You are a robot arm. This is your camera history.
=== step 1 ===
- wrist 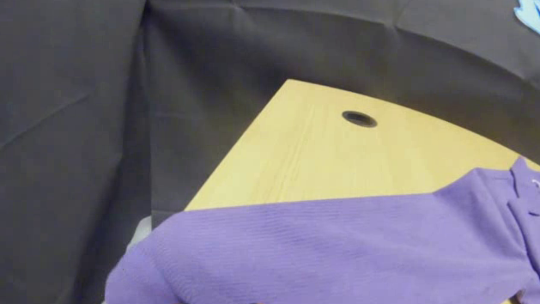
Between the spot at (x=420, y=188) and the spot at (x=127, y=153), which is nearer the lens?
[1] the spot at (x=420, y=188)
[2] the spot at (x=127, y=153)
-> [1]
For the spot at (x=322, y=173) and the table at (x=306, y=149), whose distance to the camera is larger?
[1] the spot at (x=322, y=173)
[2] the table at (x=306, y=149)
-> [2]
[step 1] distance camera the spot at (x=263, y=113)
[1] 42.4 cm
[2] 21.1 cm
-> [1]
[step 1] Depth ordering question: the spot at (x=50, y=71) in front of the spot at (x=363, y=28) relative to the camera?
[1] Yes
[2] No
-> [1]
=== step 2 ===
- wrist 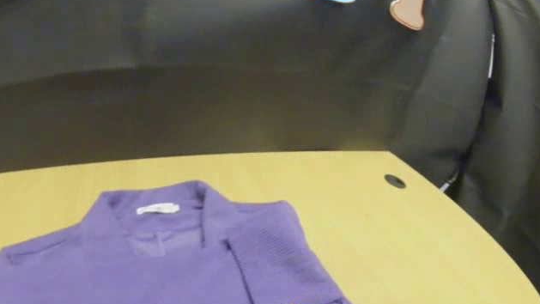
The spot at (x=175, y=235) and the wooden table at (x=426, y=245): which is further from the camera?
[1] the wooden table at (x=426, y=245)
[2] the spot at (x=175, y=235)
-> [1]
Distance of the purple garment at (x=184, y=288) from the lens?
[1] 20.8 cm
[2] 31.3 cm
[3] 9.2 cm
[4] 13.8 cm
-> [1]
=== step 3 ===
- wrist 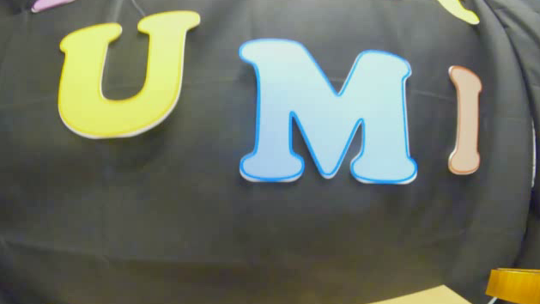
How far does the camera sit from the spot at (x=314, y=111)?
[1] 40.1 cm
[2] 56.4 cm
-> [2]
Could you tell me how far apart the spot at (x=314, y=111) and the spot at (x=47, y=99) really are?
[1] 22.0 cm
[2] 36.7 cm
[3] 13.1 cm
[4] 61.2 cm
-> [4]
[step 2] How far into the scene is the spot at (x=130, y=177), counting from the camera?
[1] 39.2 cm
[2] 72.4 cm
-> [1]
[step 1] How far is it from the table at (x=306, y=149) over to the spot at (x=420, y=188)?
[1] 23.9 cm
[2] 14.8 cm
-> [2]
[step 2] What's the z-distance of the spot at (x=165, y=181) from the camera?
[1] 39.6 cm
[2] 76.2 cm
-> [1]
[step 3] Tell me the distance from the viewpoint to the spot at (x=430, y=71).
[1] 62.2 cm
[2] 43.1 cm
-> [1]
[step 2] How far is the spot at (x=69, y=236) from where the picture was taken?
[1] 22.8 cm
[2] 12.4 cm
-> [1]
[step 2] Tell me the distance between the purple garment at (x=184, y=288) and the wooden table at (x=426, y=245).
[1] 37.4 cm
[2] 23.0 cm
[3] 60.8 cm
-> [1]
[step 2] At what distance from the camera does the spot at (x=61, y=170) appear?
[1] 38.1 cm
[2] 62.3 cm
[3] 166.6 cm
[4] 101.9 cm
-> [1]
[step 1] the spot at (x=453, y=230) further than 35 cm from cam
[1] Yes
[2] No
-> [2]
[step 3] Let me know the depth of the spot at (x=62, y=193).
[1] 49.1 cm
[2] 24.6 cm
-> [1]
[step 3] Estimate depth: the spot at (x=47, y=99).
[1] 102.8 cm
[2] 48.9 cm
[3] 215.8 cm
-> [2]
